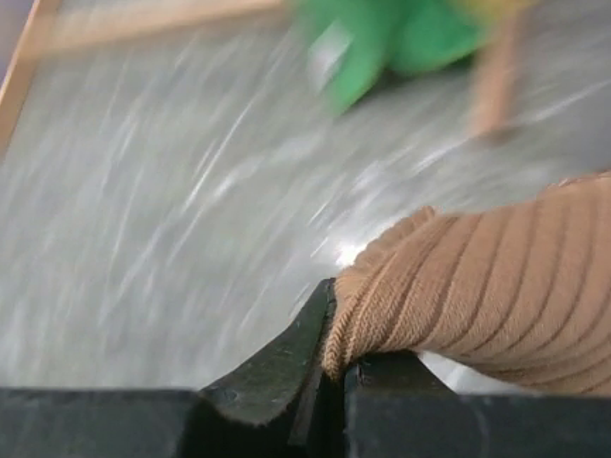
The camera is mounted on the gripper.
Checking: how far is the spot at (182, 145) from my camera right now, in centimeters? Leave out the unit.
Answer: 52.8
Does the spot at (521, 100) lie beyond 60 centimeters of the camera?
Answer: no
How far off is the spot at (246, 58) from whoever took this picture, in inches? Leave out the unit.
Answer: 20.5
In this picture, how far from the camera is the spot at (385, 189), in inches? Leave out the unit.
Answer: 15.6
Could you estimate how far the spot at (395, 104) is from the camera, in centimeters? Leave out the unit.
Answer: 41.5
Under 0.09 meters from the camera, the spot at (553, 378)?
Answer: no
